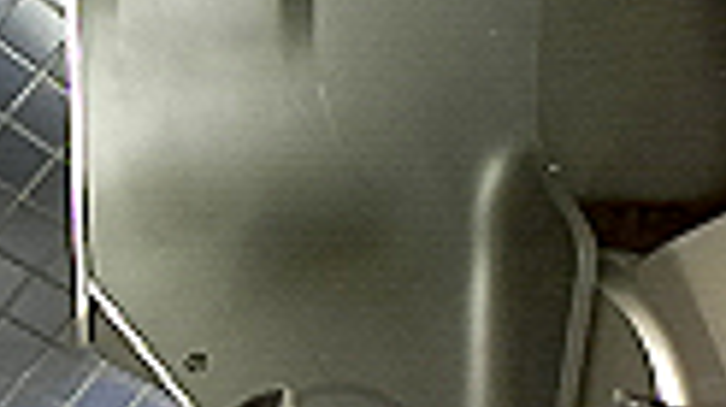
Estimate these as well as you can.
How far off is pixel (203, 262) from whoever took this picture? Roughly is fine.

24 centimetres

I need the actual distance from pixel (209, 350) to pixel (132, 215), not the on-screen one. Roughly is fine.

7 centimetres

Can you tell how far pixel (132, 215) is from the camera? Roughly is fine.

23 centimetres

Estimate how far from the lens pixel (557, 345) is. Roughly is fine.

25 centimetres

Work out how far pixel (209, 350) is from the camera's viewpoint. Roughly is fine.

24 centimetres

nearer the camera? pixel (274, 339) or pixel (32, 280)

Pixel (274, 339)

Please report the distance between the lens and pixel (132, 79). Roughly is fine.

22 centimetres

